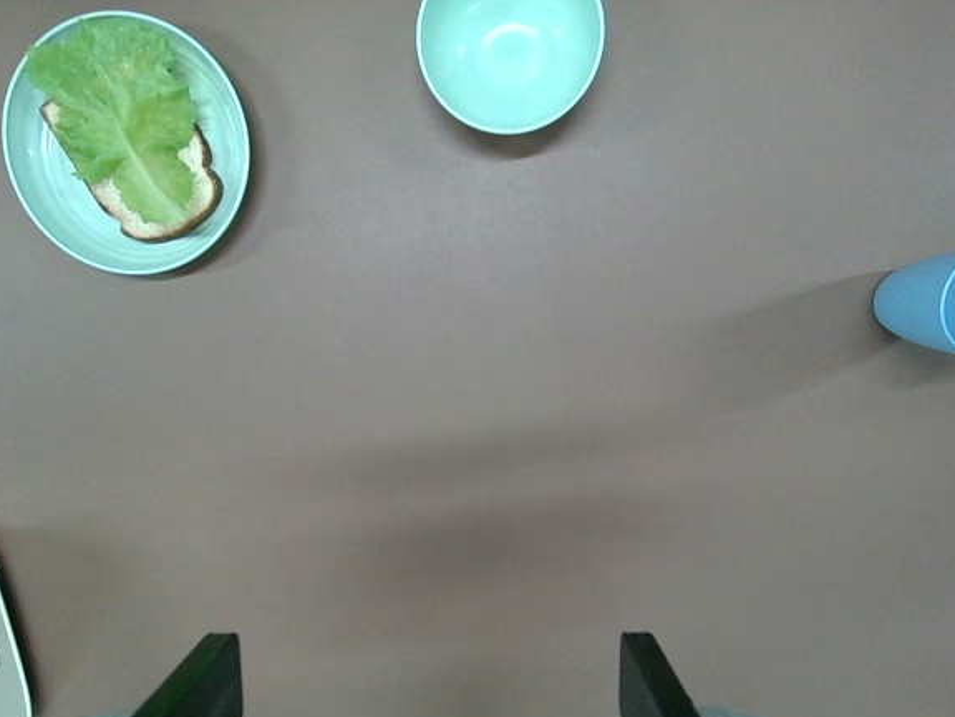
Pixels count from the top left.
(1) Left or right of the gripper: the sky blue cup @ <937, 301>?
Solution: That's right.
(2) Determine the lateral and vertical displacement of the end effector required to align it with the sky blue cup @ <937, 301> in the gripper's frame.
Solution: You'd move 32.3 cm right and 10.8 cm up.
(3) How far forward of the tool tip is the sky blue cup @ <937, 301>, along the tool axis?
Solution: Estimated 27.5 cm.
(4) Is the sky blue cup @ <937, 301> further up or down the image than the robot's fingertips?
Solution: The sky blue cup @ <937, 301> is further up in the image.
